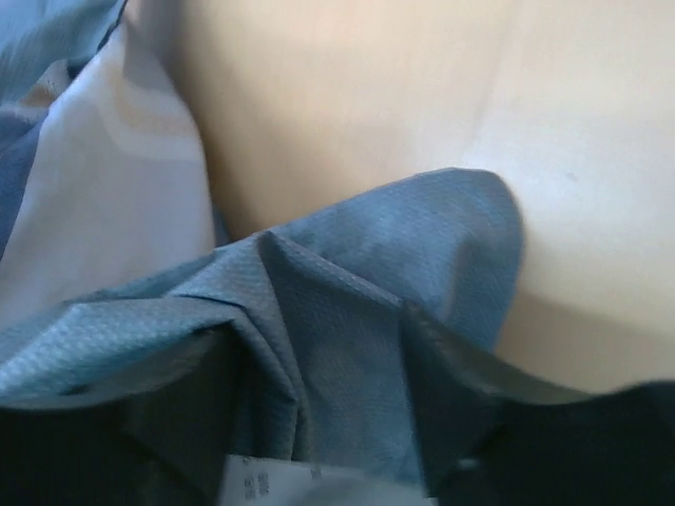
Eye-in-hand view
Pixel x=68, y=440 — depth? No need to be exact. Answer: about 2 in
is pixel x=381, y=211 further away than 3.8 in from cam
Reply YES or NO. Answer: YES
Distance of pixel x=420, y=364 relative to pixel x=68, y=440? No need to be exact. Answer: about 3 in
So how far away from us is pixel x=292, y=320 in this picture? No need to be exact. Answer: about 6 in
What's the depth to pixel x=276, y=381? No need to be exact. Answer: about 5 in
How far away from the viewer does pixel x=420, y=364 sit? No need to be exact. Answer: about 4 in
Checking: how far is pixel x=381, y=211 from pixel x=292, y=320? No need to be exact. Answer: about 2 in
